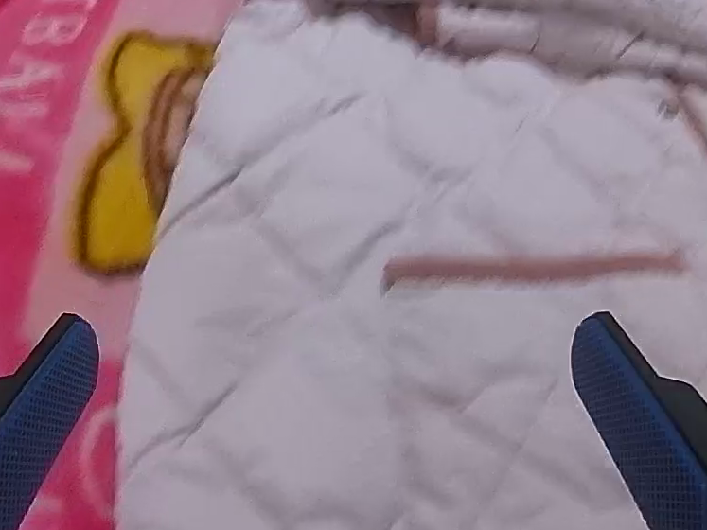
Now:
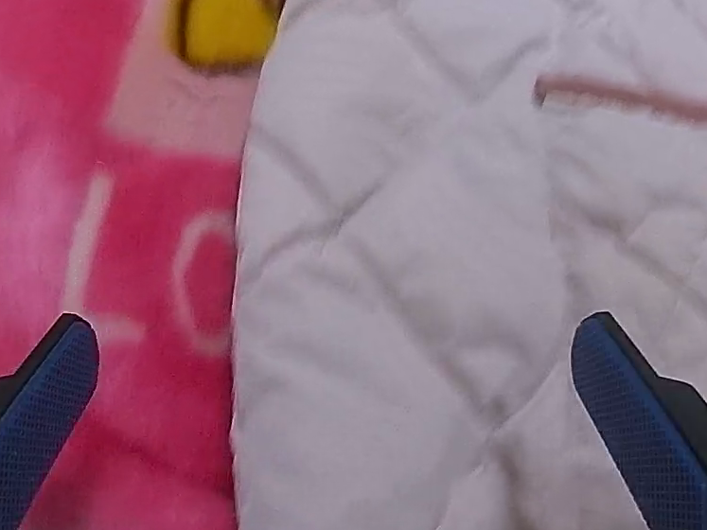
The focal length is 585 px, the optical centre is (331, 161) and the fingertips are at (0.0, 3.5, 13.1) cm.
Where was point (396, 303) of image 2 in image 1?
[244, 486]
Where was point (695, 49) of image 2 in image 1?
[562, 196]
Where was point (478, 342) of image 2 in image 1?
[314, 515]
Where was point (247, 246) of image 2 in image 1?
[124, 447]
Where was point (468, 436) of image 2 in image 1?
out of view
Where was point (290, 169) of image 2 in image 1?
[157, 379]
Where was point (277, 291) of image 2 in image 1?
[143, 485]
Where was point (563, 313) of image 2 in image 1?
[396, 484]
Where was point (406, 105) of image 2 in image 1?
[261, 308]
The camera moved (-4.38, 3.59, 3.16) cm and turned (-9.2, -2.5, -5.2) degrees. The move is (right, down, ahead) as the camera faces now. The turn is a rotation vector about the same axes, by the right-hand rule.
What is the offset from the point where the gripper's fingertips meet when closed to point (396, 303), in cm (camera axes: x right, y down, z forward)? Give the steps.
Match in image 1: (244, 486)
Lens distortion: too large to triangulate
Estimated depth ≈ 13.8 cm
Right of the camera = (x − centre x) × depth / focal length = (396 − 331) × 13.8 / 585 = 1.5 cm
Down from the camera = (y − centre y) × depth / focal length = (303 − 161) × 13.8 / 585 = 3.3 cm
From the fingertips = (right, down, depth) − fingertips = (1.5, 3.3, 13.8) − (0.0, 3.5, 13.1) = (1.5, -0.2, 0.7) cm
Between the fingers? maybe
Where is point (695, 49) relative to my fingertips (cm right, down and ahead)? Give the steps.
Match in image 1: (562, 196)
Lens distortion: too large to triangulate
Estimated depth ≈ 22.4 cm
Right of the camera ≈ 16.5 cm
Down from the camera ≈ -5.1 cm
From the fingertips = (right, down, depth) − fingertips = (16.5, -5.1, 22.4) − (0.0, 3.5, 13.1) = (16.5, -8.6, 9.3) cm
Between the fingers? no
